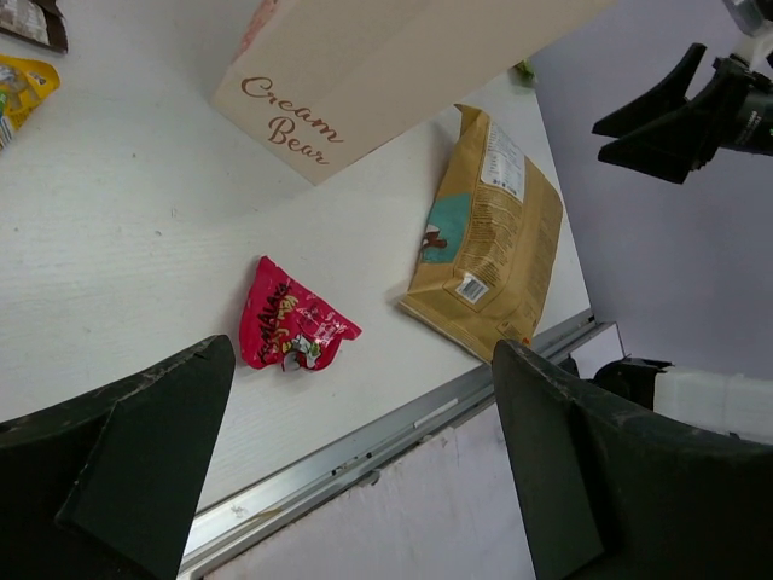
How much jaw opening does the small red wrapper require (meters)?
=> roughly 0.079 m
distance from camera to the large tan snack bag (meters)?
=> I'd say 0.478 m.
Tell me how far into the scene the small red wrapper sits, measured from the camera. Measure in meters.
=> Somewhere near 0.359 m.
